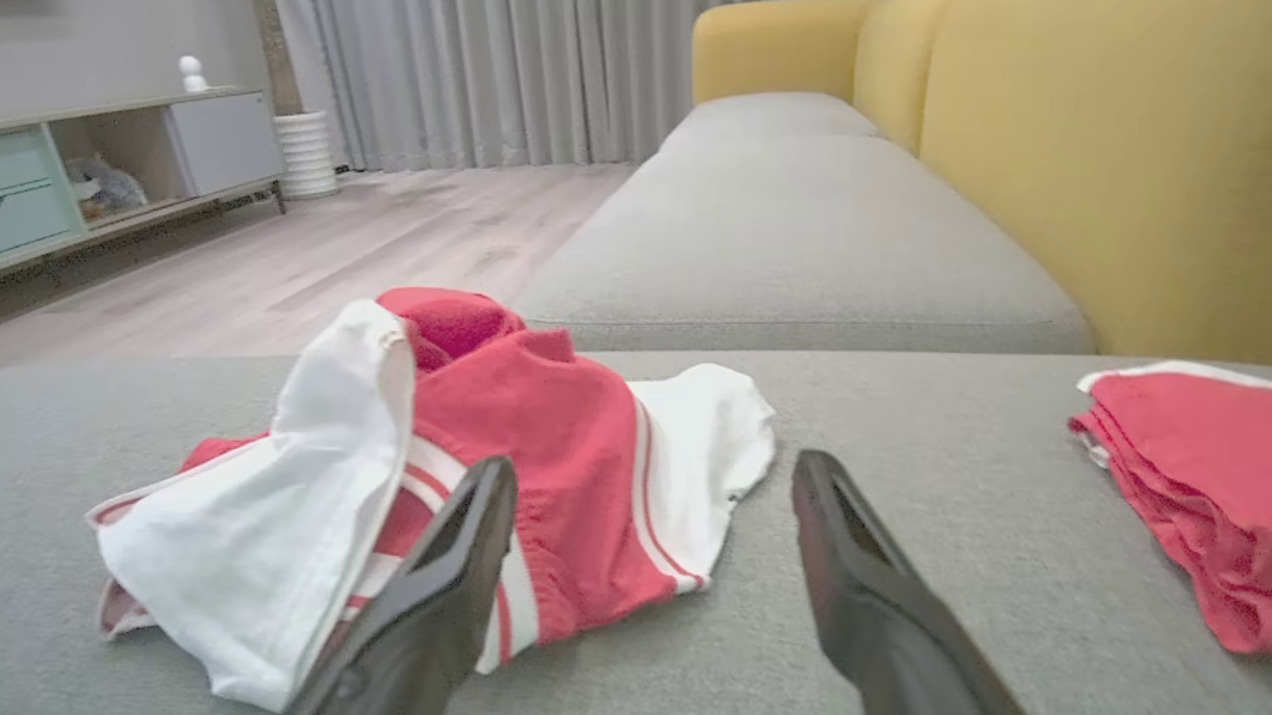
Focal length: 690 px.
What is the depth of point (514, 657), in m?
0.226
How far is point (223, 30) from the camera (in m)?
2.891
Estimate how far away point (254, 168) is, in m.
2.676
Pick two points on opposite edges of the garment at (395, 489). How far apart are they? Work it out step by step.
Real size: about 26.4 cm
Edge pixels: (100, 543), (768, 421)
Size in pixels = sqrt((768 - 100)^2 + (543 - 421)^2) = 679 px
